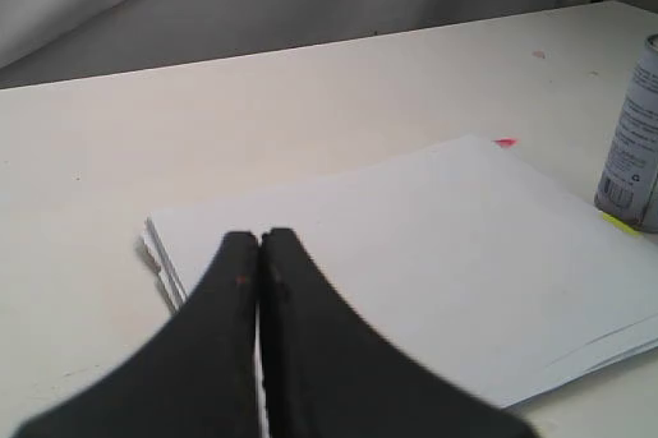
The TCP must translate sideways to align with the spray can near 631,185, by 270 mm to the right.
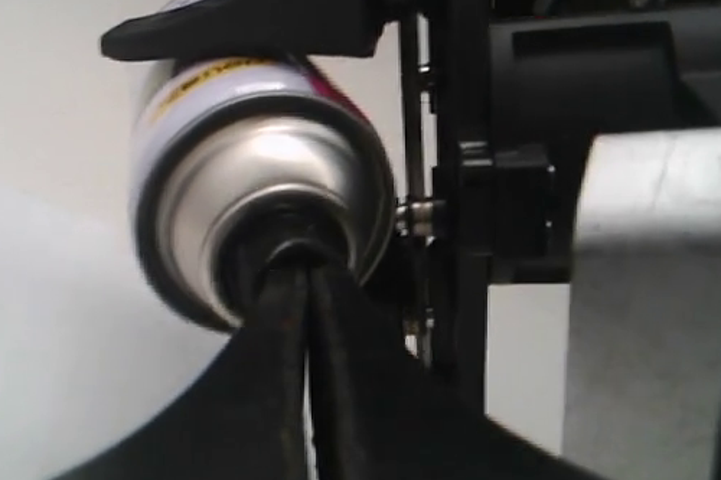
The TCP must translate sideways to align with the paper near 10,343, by 115 mm to the left.
